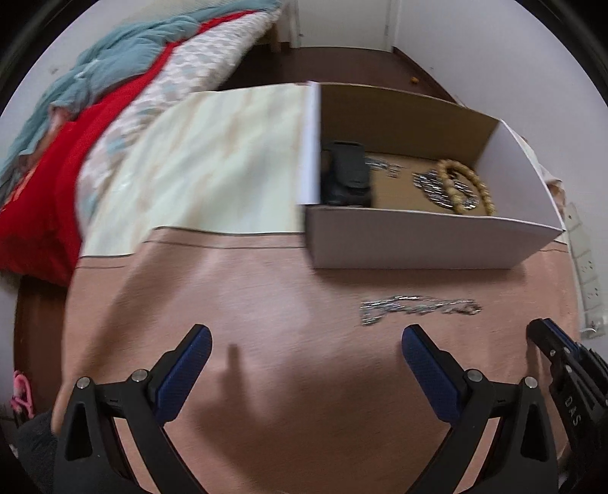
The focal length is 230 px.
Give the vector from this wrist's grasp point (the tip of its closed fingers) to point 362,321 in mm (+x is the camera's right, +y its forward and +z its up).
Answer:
(36, 10, -5)

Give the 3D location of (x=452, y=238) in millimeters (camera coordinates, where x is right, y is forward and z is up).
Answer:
(78, 107, 10)

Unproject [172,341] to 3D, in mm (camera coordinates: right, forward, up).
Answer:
(-92, 135, -57)

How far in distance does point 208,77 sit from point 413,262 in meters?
0.526

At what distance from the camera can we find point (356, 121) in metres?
0.167

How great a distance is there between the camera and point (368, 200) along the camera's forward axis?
11.9 centimetres

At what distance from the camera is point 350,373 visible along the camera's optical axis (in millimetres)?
127

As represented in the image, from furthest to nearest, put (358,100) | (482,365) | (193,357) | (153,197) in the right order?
(153,197)
(358,100)
(482,365)
(193,357)

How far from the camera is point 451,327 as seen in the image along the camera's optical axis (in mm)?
134

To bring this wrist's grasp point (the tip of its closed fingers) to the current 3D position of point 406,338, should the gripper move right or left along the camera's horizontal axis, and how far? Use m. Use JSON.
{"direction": "right", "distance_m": 0.052}

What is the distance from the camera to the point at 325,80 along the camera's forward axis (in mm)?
1110

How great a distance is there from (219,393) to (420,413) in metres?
0.130

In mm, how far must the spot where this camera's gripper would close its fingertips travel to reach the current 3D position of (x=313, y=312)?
14

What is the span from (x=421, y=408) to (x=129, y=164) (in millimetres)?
378

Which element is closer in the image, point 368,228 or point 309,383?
point 368,228

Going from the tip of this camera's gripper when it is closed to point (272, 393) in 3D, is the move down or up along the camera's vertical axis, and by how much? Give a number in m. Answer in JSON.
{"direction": "down", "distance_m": 0.048}

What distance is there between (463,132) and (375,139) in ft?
0.287

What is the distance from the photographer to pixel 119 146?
0.710 ft

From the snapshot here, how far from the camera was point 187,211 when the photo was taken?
0.518ft

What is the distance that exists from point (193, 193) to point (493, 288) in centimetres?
25.5

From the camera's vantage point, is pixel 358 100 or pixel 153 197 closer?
pixel 358 100

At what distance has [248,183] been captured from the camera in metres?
0.177

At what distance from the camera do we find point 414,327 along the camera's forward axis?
0.335 ft

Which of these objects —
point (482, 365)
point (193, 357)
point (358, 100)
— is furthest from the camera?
point (358, 100)

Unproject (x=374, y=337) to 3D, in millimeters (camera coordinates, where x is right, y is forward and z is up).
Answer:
(43, 136, -50)

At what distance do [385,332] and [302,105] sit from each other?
0.249m

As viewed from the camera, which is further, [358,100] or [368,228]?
[358,100]
